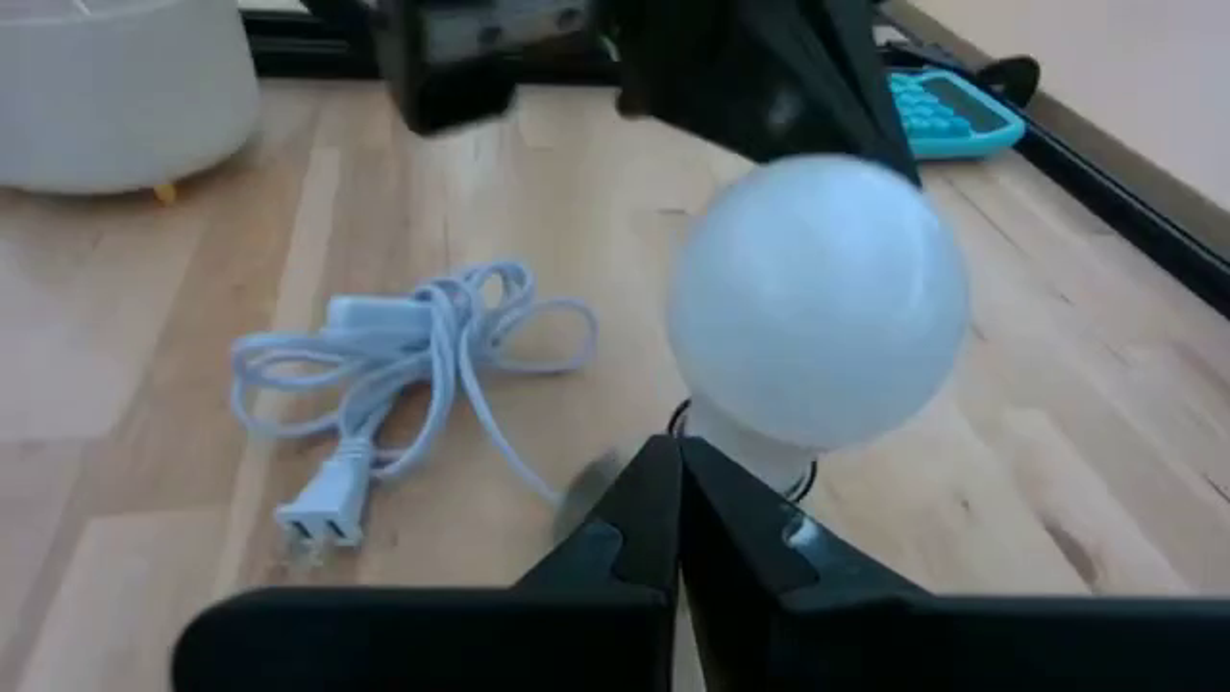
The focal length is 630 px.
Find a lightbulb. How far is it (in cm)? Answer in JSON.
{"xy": [817, 304], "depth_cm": 11.7}
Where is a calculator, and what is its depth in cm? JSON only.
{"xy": [963, 125], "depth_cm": 46.9}
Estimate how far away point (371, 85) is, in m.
0.45
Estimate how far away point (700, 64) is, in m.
0.16
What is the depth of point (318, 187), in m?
0.36
